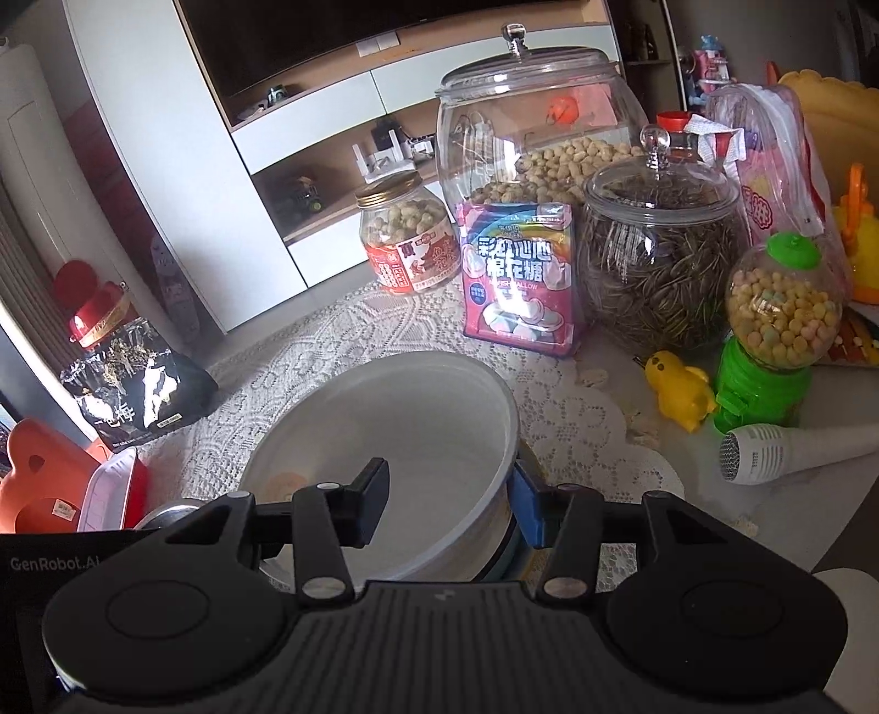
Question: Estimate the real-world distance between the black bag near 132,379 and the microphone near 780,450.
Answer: Approximately 67.8 cm.

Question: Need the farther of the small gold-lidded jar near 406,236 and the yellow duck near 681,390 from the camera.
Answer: The small gold-lidded jar.

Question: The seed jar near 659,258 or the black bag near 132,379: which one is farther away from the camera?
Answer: The black bag.

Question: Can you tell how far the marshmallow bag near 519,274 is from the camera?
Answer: Approximately 36.4 cm.

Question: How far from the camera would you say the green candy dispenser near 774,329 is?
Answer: Approximately 18.6 cm.

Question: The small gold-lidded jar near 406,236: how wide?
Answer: Approximately 11.5 cm.

